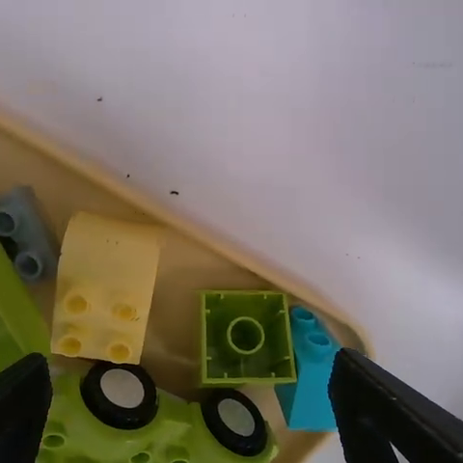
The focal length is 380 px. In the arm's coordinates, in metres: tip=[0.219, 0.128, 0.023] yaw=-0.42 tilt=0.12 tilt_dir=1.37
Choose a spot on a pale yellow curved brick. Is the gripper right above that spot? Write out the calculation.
Pale yellow curved brick: pixel (106, 285)
Where the gripper would land: (194, 278)
Offset right in the image ≈ -0.028 m
Offset up in the image ≈ 0.008 m
Image right, in the arm's axes = (cos(yaw), sin(yaw)) = (cos(-0.42), sin(-0.42)) = (0.913, -0.408)
Image up, in the arm's axes = (-sin(yaw), cos(yaw)) = (0.408, 0.913)
Move = offset right × image right + offset up × image up = -0.028 × (0.913, -0.408) + 0.008 × (0.408, 0.913) = (-0.022, 0.019) m
Goal = tip + move = (0.219, 0.128) + (-0.022, 0.019) = (0.197, 0.147) m
Length of the move = √((-0.022)² + 0.019²) = 0.029 m
Lined up (within 0.02 m)? 0.029 ≥ 0.02, so no
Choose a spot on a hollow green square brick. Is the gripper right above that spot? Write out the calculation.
Hollow green square brick: pixel (246, 339)
Where the gripper would land: (194, 278)
Offset right in the image ≈ 0.019 m
Offset up in the image ≈ -0.019 m
Image right, in the arm's axes = (cos(yaw), sin(yaw)) = (cos(-0.42), sin(-0.42)) = (0.913, -0.408)
Image up, in the arm's axes = (-sin(yaw), cos(yaw)) = (0.408, 0.913)
Move = offset right × image right + offset up × image up = 0.019 × (0.913, -0.408) + (-0.019) × (0.408, 0.913) = (0.010, -0.025) m
Goal = tip + move = (0.219, 0.128) + (0.010, -0.025) = (0.229, 0.103) m
Length of the move = √(0.010² + (-0.025)²) = 0.027 m
Lined up (within 0.02 m)? 0.027 ≥ 0.02, so no
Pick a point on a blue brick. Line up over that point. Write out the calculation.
Blue brick: pixel (314, 371)
Where the gripper would land: (194, 278)
Offset right in the image ≈ 0.041 m
Offset up in the image ≈ -0.021 m
Image right, in the arm's axes = (cos(yaw), sin(yaw)) = (cos(-0.42), sin(-0.42)) = (0.913, -0.408)
Image up, in the arm's axes = (-sin(yaw), cos(yaw)) = (0.408, 0.913)
Move = offset right × image right + offset up × image up = 0.041 × (0.913, -0.408) + (-0.021) × (0.408, 0.913) = (0.029, -0.036) m
Goal = tip + move = (0.219, 0.128) + (0.029, -0.036) = (0.248, 0.092) m
Length of the move = √(0.029² + (-0.036)²) = 0.046 m
Lined up before moving (within 0.02 m)? 0.046 ≥ 0.02, so no
